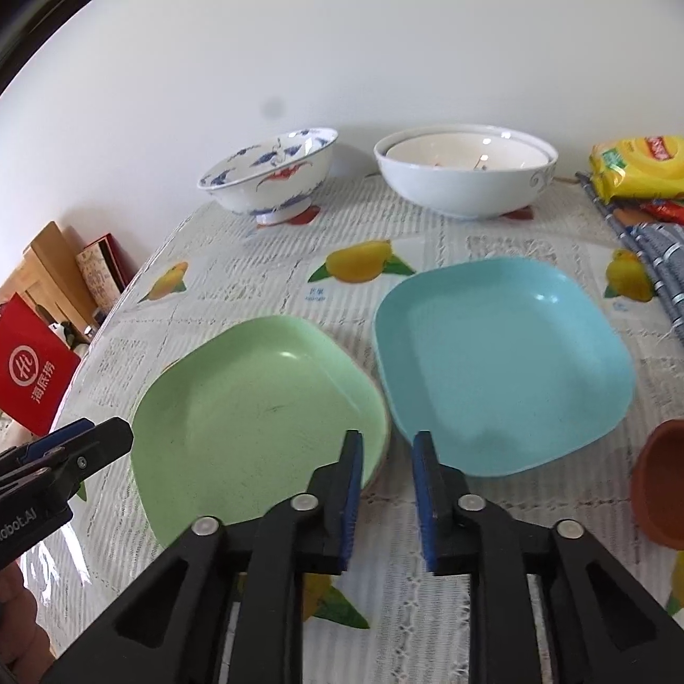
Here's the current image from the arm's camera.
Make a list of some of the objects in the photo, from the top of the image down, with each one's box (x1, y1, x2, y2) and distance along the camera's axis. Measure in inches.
white bowl: [374, 125, 558, 219]; 8.9 in
white bowl: [197, 128, 338, 225]; 10.8 in
blue plate: [374, 258, 635, 477]; 7.4 in
green plate: [131, 316, 389, 546]; 7.2 in

